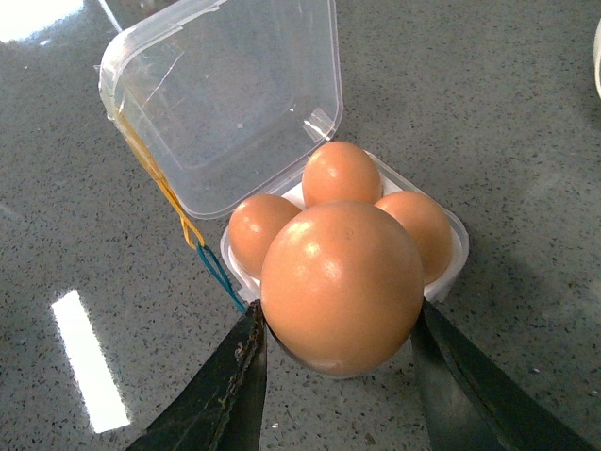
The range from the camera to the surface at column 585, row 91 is 25.9 cm.
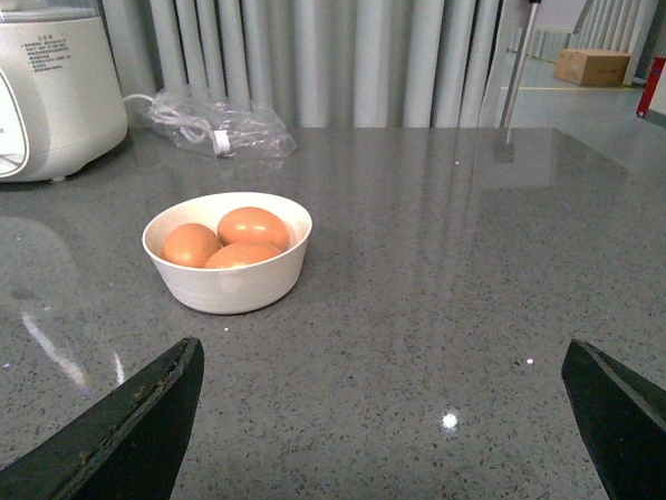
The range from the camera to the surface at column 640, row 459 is 7.6 cm.
